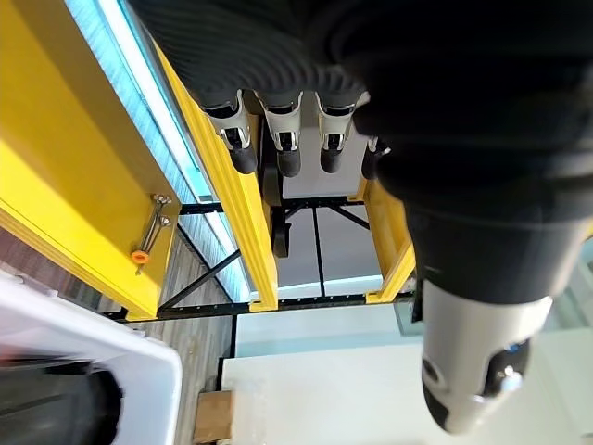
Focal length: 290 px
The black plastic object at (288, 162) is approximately 1.5 cm in width.
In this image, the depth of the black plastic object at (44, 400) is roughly 28.3 cm.
